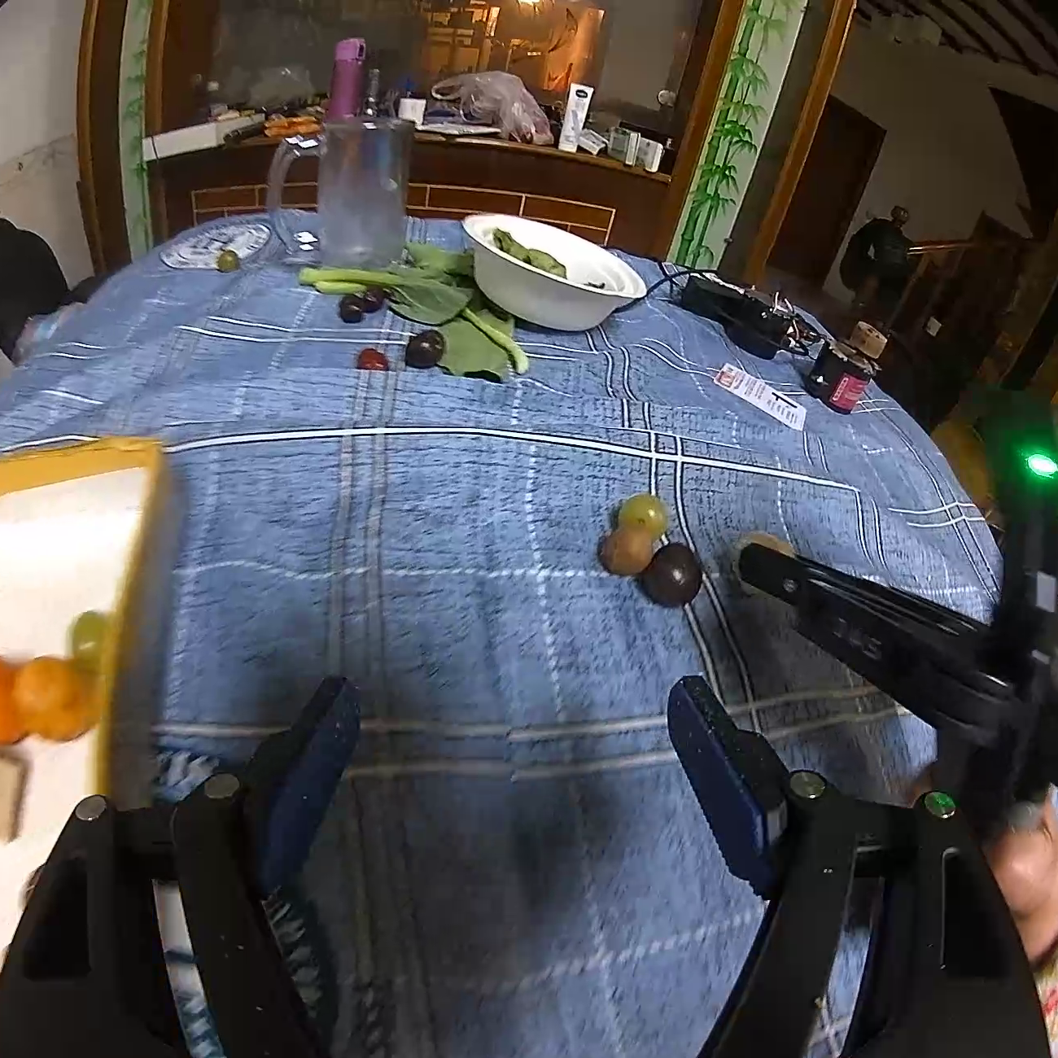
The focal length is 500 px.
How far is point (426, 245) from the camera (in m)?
0.393
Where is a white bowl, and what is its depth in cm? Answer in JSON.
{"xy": [546, 299], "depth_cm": 32.3}
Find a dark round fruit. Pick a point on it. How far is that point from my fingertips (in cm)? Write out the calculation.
Where the fingertips would meet: pixel (513, 678), depth ≈ 13.1 cm
Dark round fruit: pixel (672, 578), depth ≈ 20.8 cm
Forward = object depth - fingertip depth = 20.8 - 13.1 = 7.7 cm
Right of the fingertips ≈ 6.8 cm
Down from the fingertips ≈ -2.2 cm
Distance = sqrt(forward^2 + right^2 + down^2) = sqrt(7.7^2 + 6.8^2 + (-2.2)^2) = 10.5 cm
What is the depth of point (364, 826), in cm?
13.8
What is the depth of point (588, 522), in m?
0.241
